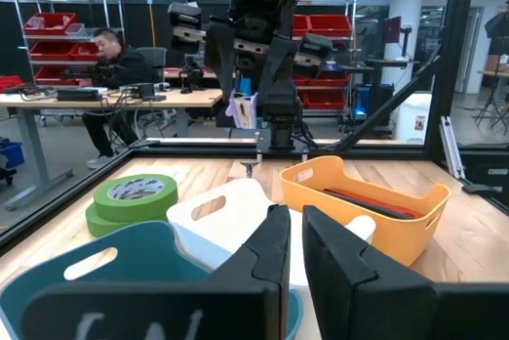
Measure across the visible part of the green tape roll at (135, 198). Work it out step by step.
Physical span ~ 11.0 cm
Opposite edges: (95, 202), (176, 194)
Span in the image = sqrt((176 - 95)**2 + (202 - 194)**2) = 81 px
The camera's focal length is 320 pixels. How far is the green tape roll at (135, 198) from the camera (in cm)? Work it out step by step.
Depth = focal length * physical span / span in the image = 320 * 11.0 / 81 = 43.5 cm
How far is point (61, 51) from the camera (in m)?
3.76
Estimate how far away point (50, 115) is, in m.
4.33
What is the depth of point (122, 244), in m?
0.31
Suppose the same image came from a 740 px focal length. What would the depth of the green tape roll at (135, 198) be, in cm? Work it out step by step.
Depth = focal length * physical span / span in the image = 740 * 11.0 / 81 = 100.5 cm
